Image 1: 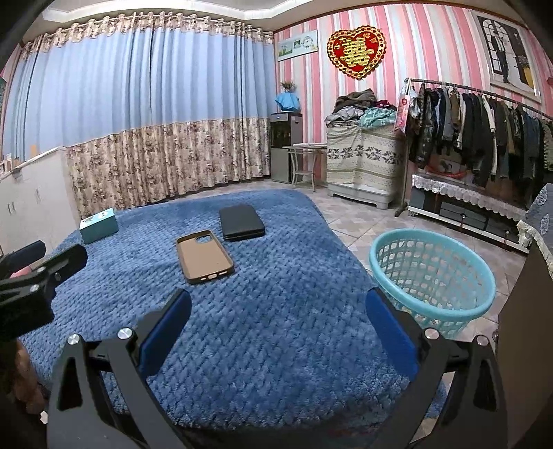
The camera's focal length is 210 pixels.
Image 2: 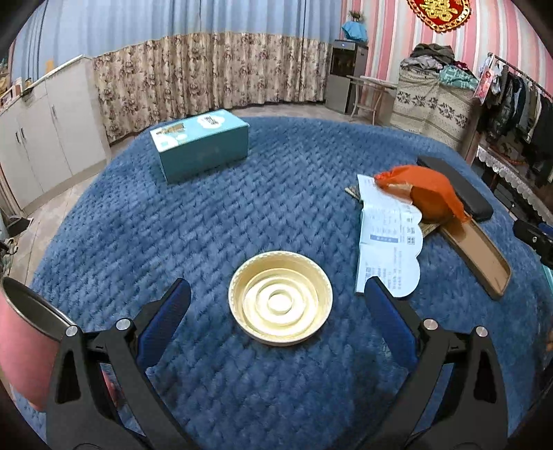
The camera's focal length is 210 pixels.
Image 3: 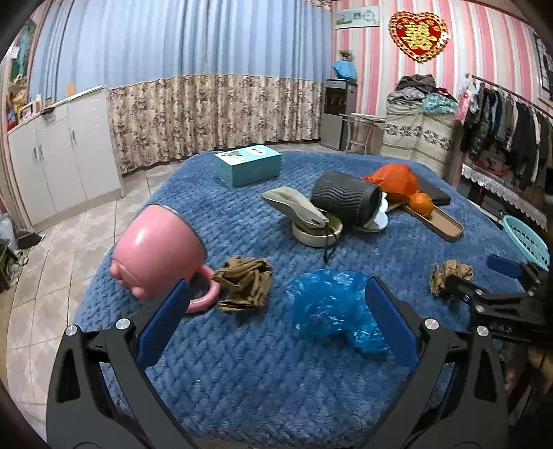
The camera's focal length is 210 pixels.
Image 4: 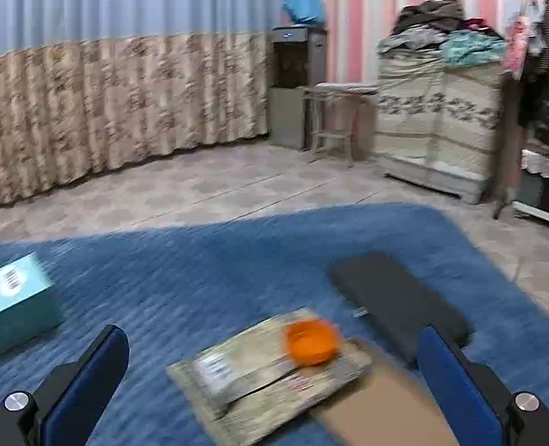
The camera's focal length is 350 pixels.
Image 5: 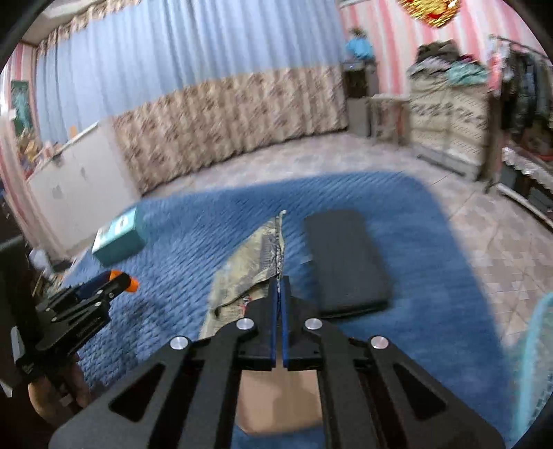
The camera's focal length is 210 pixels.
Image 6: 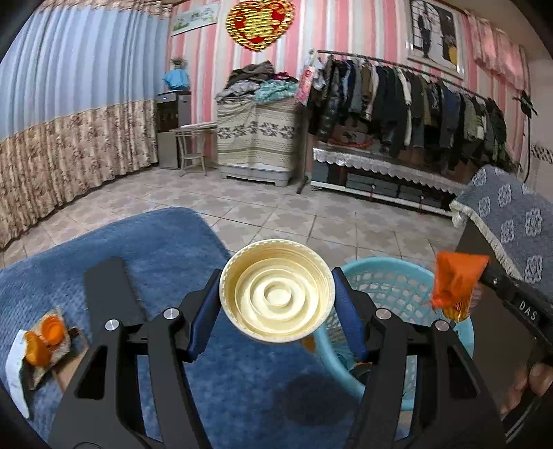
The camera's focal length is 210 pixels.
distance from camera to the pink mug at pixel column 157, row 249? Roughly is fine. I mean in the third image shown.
Depth: 142 millimeters.
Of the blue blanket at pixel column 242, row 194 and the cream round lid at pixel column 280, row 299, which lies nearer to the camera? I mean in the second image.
The cream round lid.
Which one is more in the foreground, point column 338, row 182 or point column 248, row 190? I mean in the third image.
Point column 338, row 182 is nearer the lens.
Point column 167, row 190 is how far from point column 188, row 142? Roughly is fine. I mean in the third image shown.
Around 2057 millimeters, point to point.
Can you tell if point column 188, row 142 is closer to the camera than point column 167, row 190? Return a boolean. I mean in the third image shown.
false
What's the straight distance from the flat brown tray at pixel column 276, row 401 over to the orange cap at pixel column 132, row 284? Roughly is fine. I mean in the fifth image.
Looks like 192 millimeters.
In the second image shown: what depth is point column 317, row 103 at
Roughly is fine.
2701 millimeters or so.
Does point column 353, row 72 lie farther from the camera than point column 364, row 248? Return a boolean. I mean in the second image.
true
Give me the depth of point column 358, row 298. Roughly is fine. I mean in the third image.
It's 128 millimeters away.
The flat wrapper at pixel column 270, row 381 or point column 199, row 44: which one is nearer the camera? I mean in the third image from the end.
Pretty sure it's the flat wrapper at pixel column 270, row 381.
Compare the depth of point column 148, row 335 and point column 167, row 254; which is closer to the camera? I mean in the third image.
point column 148, row 335
